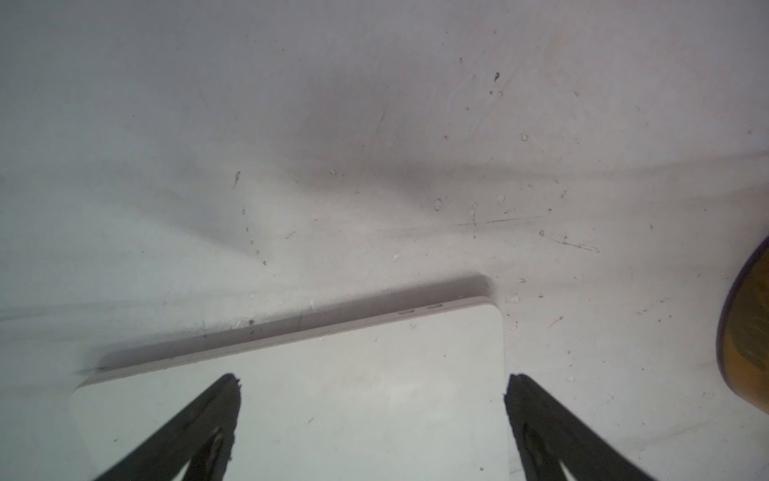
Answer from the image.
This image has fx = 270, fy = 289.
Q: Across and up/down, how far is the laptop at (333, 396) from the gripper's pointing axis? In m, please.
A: left 0.023 / down 0.043
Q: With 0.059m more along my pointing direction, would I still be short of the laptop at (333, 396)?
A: no
